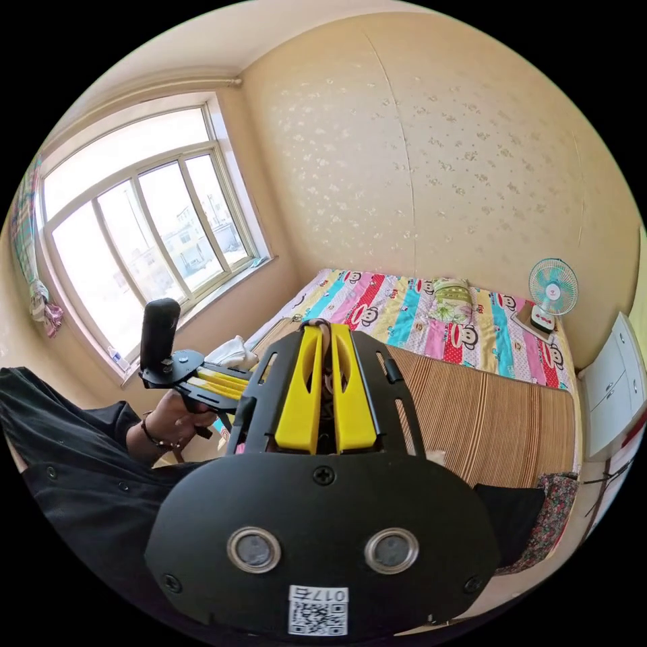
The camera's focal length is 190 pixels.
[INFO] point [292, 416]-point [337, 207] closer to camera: point [292, 416]
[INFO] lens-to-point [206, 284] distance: 1.68 meters
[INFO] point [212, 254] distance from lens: 1.65 meters
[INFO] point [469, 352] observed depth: 0.93 meters
